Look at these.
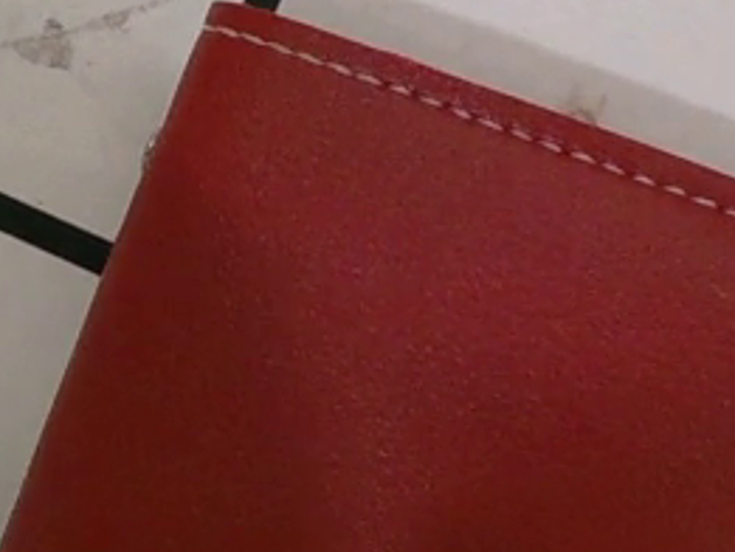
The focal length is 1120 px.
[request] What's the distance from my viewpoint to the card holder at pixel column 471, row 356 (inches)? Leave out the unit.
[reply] 4.1
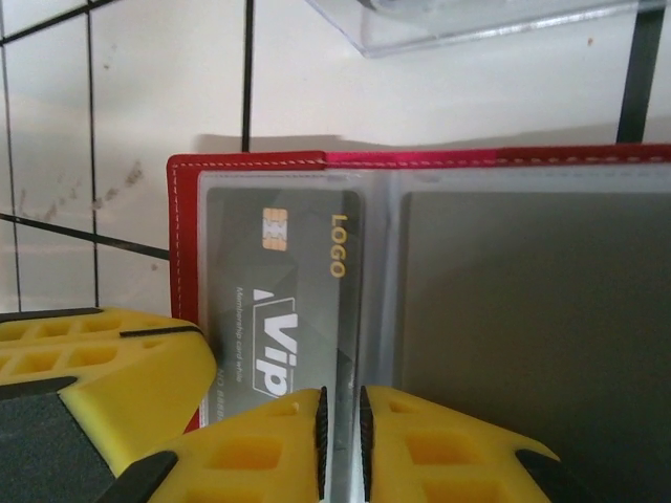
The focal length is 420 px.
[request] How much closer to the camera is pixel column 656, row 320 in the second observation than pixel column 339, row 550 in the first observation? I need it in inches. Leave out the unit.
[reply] 1.4
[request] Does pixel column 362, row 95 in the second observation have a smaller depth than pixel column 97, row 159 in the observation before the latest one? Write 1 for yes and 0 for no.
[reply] 1
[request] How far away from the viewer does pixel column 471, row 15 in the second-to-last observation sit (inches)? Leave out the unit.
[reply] 4.8
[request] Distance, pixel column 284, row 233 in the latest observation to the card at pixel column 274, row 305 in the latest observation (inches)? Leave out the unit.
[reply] 0.8
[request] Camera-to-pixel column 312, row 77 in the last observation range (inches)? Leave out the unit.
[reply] 4.4
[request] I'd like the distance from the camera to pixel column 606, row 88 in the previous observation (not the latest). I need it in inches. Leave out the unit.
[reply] 4.6
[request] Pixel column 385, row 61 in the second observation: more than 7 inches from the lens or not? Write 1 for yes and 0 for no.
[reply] 0
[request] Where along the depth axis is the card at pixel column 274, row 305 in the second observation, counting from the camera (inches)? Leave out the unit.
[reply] 4.5
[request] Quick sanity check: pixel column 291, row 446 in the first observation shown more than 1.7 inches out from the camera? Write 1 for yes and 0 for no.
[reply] 1
